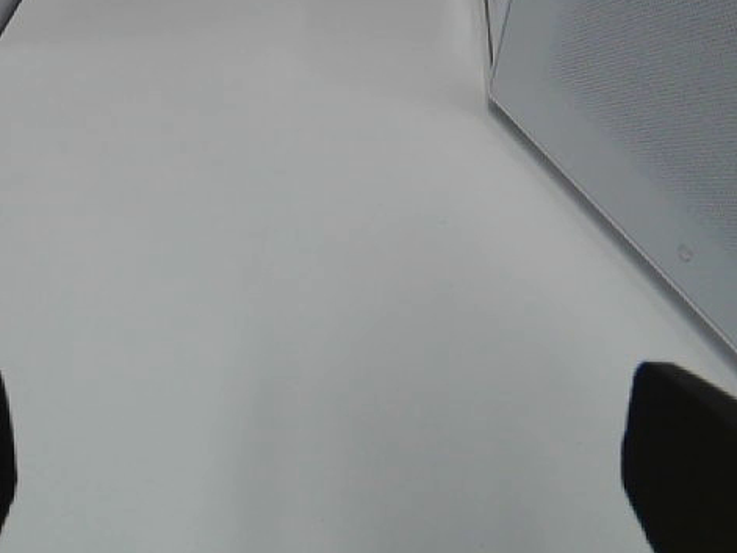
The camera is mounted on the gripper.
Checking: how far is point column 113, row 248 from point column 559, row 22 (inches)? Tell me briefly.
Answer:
As the crow flies, point column 113, row 248 to point column 559, row 22 is 11.0in.
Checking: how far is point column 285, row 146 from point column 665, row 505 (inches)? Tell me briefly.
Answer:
As the crow flies, point column 285, row 146 to point column 665, row 505 is 15.5in.
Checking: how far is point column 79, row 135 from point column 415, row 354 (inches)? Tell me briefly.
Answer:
As the crow flies, point column 79, row 135 to point column 415, row 354 is 10.2in.
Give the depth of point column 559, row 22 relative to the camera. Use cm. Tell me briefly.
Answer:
Relative to the camera, point column 559, row 22 sits at a depth of 42.9cm.
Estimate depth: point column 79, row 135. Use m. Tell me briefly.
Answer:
The depth of point column 79, row 135 is 0.478m.
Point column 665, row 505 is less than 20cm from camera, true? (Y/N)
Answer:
Y
